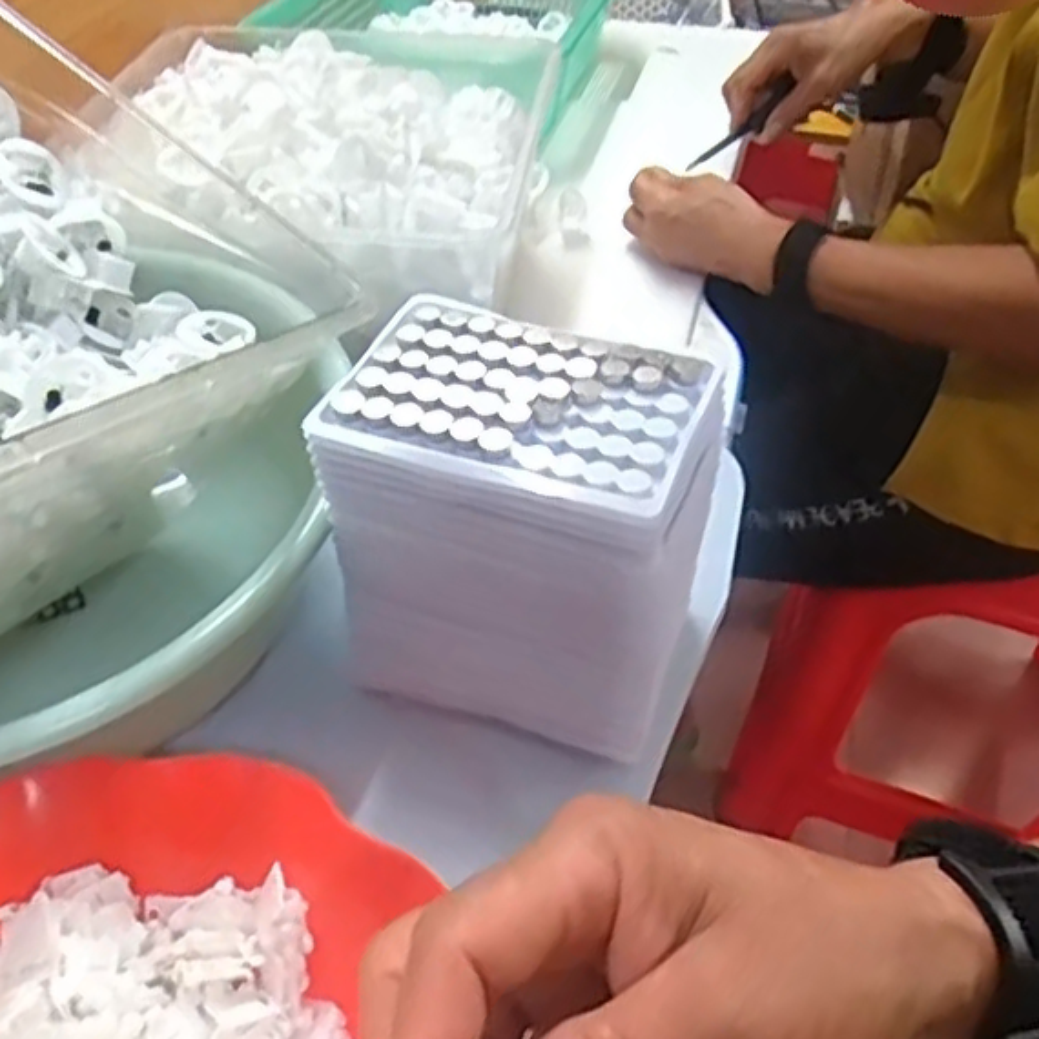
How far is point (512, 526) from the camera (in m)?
0.36
